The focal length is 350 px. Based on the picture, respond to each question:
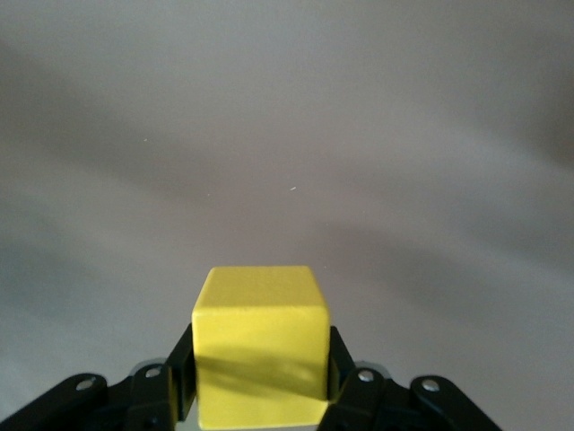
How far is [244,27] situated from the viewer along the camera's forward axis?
32.7cm

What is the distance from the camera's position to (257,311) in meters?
0.13

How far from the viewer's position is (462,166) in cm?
34.8

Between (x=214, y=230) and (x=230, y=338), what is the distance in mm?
291

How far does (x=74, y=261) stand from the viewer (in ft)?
1.48

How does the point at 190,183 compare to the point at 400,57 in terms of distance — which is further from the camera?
the point at 190,183

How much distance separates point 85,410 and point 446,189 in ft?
1.15

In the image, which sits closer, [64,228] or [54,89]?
[54,89]

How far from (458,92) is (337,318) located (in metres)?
0.28

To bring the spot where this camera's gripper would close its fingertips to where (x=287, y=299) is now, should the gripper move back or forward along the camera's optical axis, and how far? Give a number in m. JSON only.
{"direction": "back", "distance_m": 0.028}

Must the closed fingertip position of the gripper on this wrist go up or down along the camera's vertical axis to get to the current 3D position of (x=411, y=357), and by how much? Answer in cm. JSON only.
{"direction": "down", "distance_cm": 12.0}

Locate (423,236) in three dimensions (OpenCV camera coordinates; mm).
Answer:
(147, 22, 380)

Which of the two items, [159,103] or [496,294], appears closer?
[159,103]

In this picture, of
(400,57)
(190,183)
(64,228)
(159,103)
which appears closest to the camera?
(400,57)

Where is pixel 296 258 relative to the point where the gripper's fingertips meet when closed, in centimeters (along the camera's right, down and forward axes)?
(1.9, -1.1, 24.5)

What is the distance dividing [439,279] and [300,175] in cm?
19.9

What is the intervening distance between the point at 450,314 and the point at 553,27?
0.997ft

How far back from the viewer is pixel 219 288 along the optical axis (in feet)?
0.49

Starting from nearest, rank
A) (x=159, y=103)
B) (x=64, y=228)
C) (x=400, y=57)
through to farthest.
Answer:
(x=400, y=57), (x=159, y=103), (x=64, y=228)

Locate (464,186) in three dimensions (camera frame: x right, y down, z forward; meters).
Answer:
(0.180, -0.031, 0.355)

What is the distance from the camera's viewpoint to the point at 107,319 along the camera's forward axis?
0.48 m

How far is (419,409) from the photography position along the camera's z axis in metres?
0.10

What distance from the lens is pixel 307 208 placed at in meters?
0.39

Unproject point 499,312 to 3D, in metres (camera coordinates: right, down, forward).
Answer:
(0.245, 0.112, 0.401)

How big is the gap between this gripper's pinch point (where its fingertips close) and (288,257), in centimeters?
24.6

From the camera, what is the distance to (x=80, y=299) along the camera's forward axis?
47.4cm

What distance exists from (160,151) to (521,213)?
0.39m
